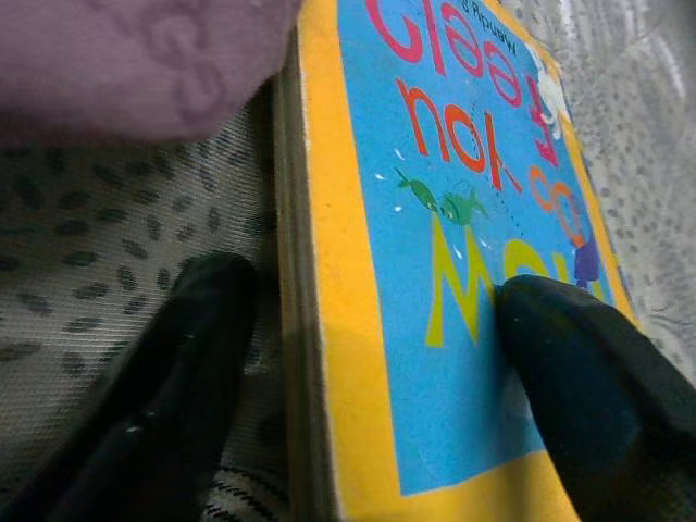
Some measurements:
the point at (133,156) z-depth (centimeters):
8
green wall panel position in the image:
no green wall panel in this image
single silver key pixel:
not found
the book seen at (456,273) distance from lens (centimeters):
10
